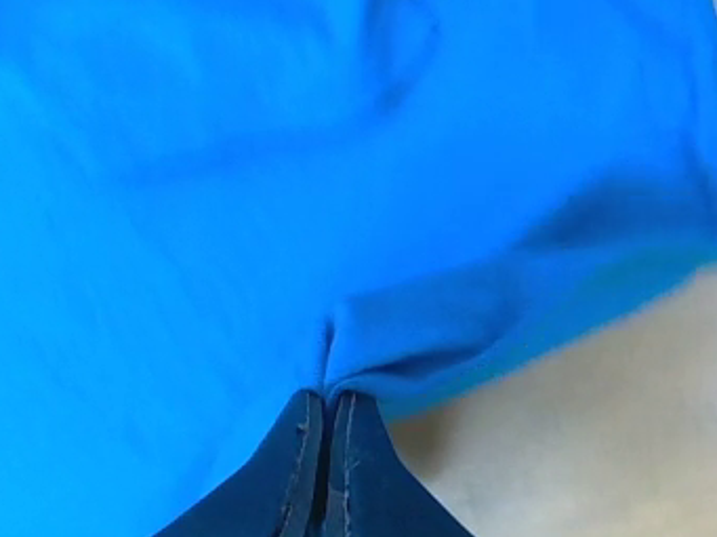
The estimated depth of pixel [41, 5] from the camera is 28.2 cm.
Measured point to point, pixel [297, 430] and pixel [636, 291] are 14.3 cm apart.
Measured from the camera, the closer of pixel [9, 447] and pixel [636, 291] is pixel [636, 291].
